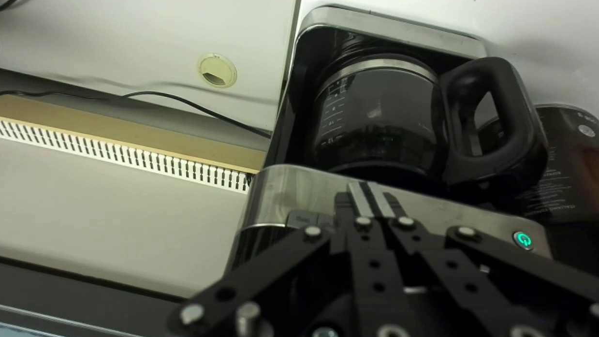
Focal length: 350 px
Input: What depth would a depth sensor at the camera report for the silver strip seen at (428,208) (inches)?
Output: Depth: 8.1 inches.
Input: Is the surface at (361,329) further back in the scene than the surface at (261,200)?
Output: No
Input: Could you estimate how much farther the surface at (130,326) is from the camera than the surface at (278,200) (inches)?
Output: Around 10.2 inches deeper.
Input: Camera-wise, the surface at (154,45) or the surface at (465,238), which is closer?
Output: That's the surface at (465,238).
Input: How far does the surface at (110,105) lie from the point of view of this shot (inches)?
Output: That's 28.9 inches.
